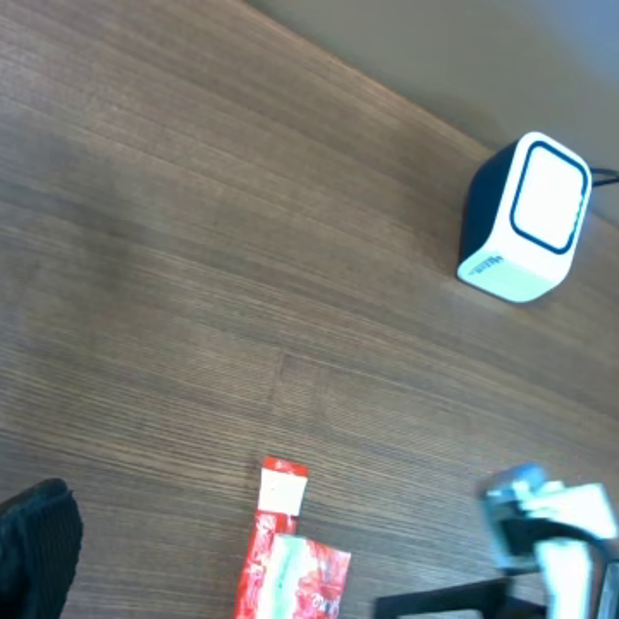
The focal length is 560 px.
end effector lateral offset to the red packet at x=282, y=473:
left by 50 millimeters
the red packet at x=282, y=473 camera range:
367 millimeters
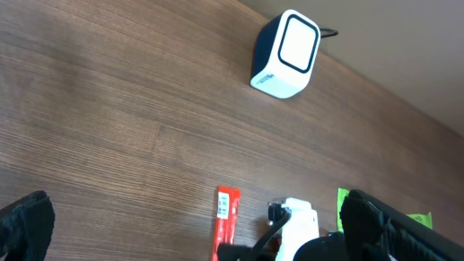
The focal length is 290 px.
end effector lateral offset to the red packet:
right by 44 millimeters
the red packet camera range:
416 millimeters
